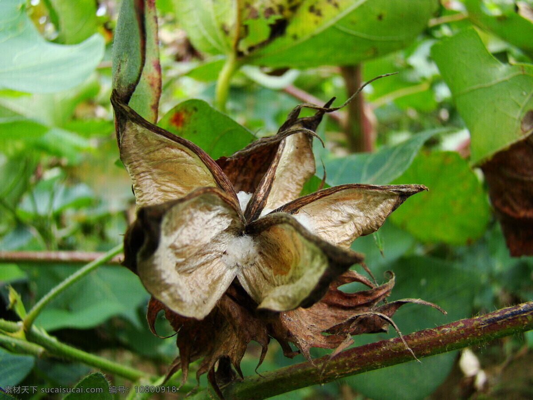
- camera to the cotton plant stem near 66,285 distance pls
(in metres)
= 0.145
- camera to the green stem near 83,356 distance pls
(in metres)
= 0.146
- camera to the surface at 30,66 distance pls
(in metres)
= 0.159
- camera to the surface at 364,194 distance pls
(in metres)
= 0.108
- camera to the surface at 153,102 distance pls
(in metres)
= 0.114
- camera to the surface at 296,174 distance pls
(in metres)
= 0.121
